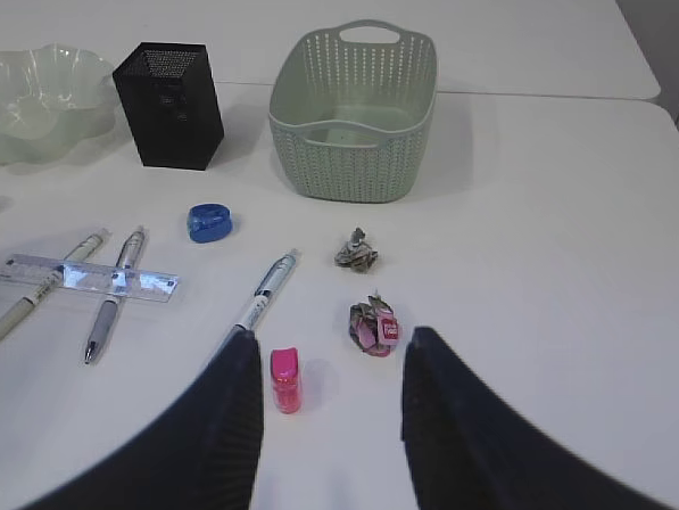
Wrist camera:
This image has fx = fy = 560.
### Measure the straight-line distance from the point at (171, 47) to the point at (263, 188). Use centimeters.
Approximately 17.4 cm.

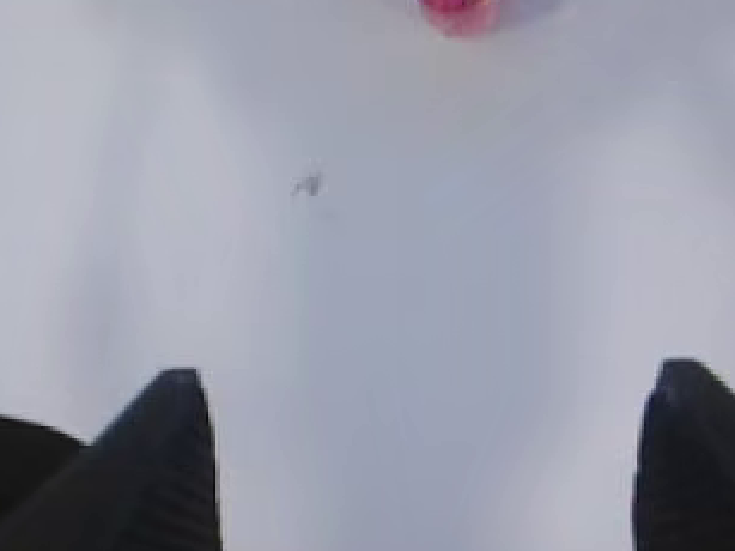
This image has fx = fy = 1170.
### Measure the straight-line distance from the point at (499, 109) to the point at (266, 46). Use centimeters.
Approximately 6.0 cm.

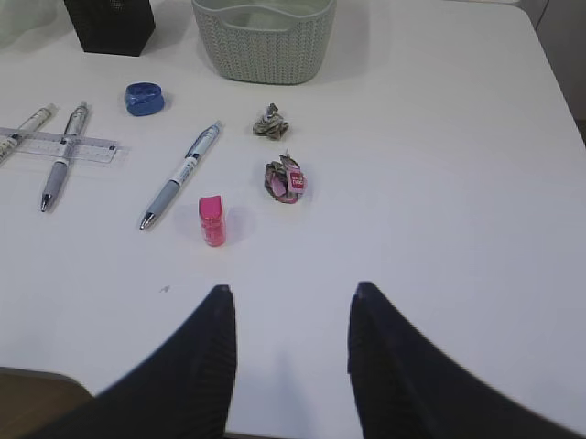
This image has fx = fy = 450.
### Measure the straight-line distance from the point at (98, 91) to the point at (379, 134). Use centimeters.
Approximately 32.3 cm.

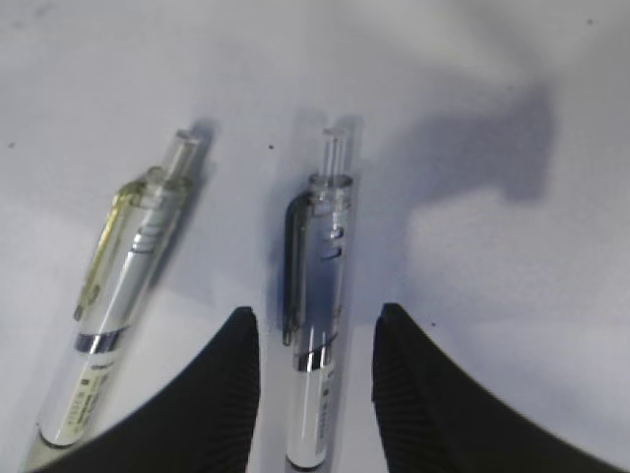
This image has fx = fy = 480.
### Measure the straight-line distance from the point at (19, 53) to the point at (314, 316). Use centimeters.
Approximately 9.3 cm.

